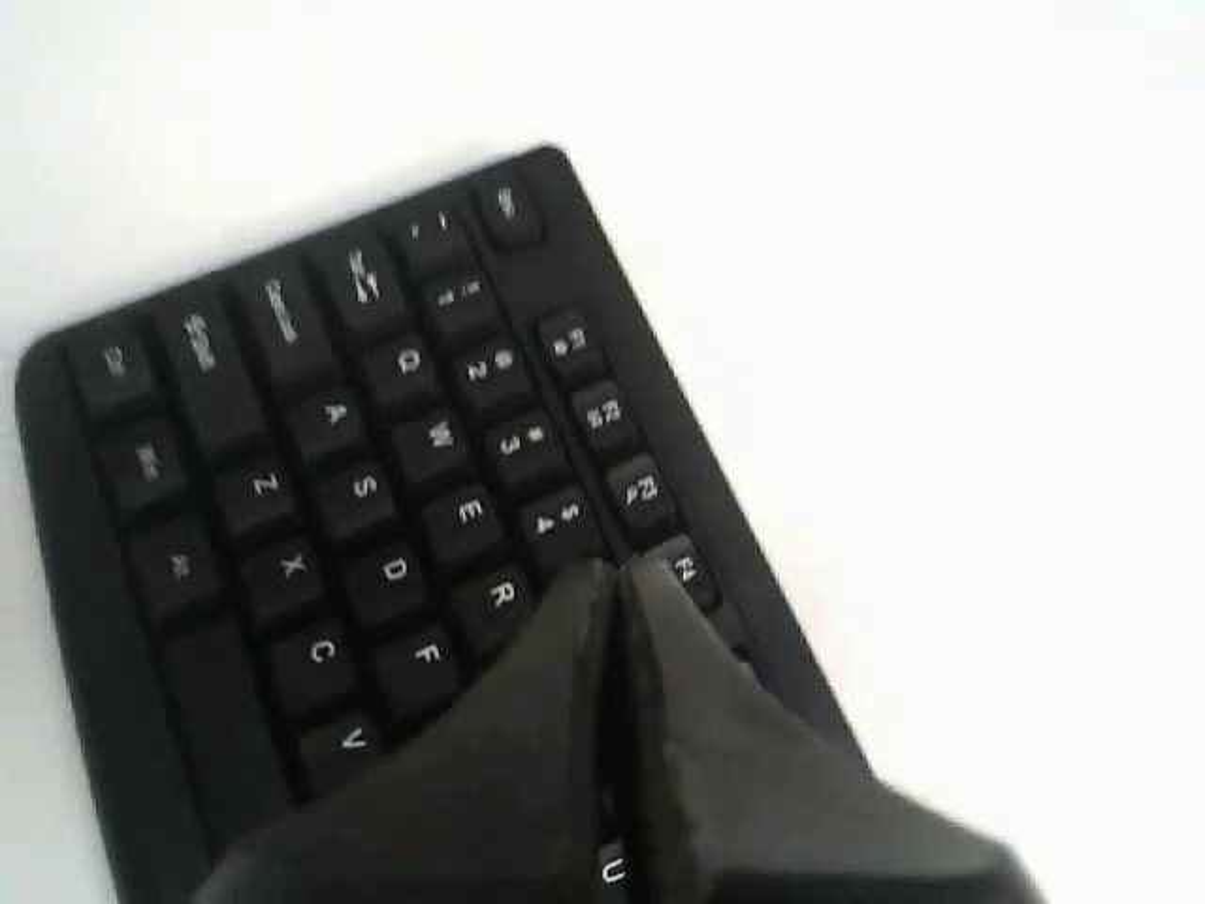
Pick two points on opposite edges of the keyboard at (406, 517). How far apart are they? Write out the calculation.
Real size ≈ 14.3 cm
Endpoints: (51, 598), (708, 450)
Apparent size = √((708 - 51)² + (598 - 450)²) = 673 px
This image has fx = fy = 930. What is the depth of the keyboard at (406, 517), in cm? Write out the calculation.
Distance = focal length × real size / apparent size = 930 × 14.3 / 673 = 19.8 cm
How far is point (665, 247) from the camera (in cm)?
23.6
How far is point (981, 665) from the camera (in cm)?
21.3
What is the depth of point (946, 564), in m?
0.219
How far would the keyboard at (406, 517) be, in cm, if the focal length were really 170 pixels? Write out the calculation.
Distance = focal length × real size / apparent size = 170 × 14.3 / 673 = 3.6 cm
